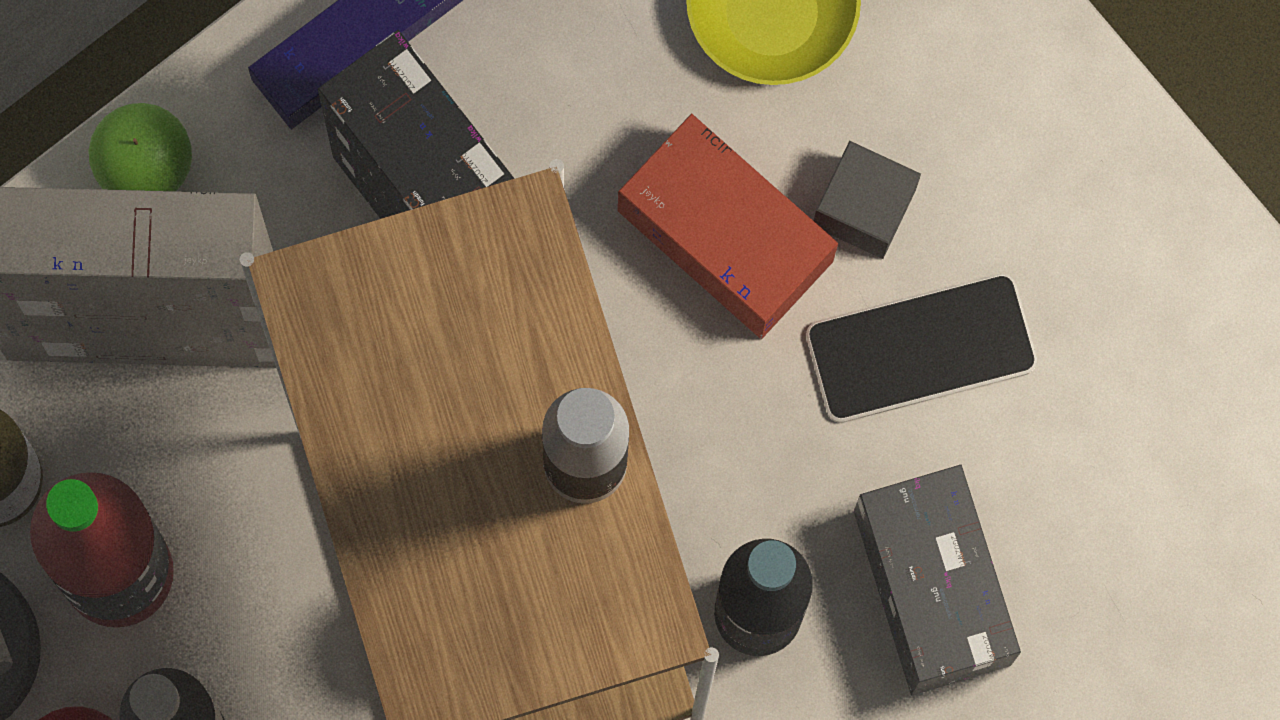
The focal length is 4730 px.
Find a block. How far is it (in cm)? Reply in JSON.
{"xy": [866, 199], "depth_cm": 320.4}
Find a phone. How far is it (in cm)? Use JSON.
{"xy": [921, 348], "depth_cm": 323.2}
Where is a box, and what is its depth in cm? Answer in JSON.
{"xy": [726, 226], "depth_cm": 318.9}
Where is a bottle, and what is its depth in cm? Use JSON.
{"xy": [585, 445], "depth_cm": 248.0}
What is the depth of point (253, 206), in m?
2.946
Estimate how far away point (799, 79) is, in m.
3.240
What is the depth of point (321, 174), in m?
3.258
